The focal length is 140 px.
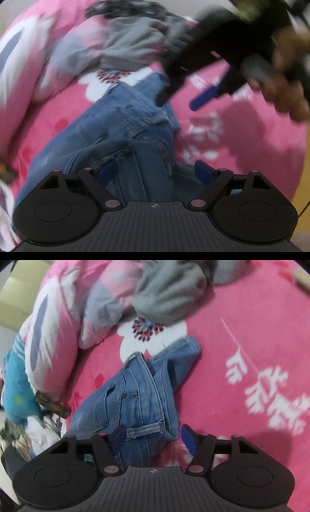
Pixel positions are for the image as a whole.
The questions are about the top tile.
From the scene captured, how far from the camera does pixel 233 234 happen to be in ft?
0.122

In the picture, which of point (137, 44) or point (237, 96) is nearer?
point (237, 96)

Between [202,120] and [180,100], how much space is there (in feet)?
0.196

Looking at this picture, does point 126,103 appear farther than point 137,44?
No

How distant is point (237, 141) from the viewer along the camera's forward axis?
198mm

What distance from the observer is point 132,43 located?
335mm

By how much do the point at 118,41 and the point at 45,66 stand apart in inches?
9.22

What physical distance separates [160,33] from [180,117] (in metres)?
0.264

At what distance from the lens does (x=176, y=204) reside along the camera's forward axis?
6.1 centimetres

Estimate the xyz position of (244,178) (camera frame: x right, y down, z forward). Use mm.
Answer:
(59, 33, 77)

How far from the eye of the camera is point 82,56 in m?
0.336

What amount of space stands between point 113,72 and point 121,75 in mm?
31

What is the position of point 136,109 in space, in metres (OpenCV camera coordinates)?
(-0.027, -0.029, 0.219)

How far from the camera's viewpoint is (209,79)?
288 millimetres

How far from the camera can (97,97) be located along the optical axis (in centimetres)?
32.1

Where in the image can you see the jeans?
(120, 126)

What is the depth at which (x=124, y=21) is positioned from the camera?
1.252 feet

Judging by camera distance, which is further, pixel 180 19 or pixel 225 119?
pixel 180 19
